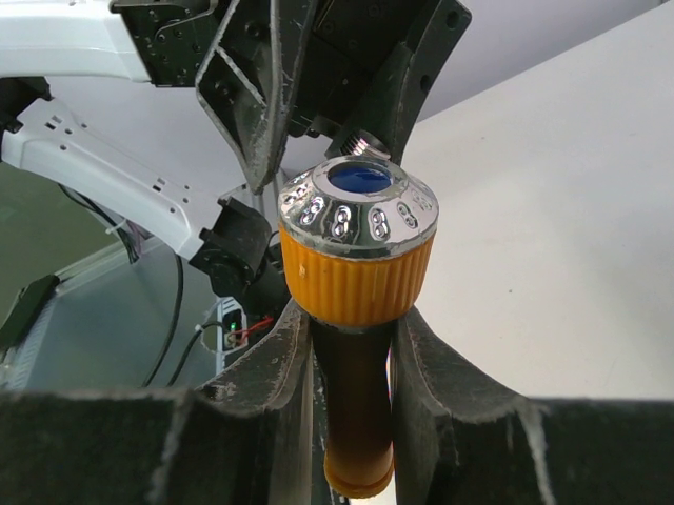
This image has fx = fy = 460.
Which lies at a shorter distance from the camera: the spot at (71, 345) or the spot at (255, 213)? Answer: the spot at (255, 213)
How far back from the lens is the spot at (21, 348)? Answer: 31.0 inches
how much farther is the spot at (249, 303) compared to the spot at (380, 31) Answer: 13.1 inches
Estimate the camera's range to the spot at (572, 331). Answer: 16.0 inches
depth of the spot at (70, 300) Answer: 32.6 inches
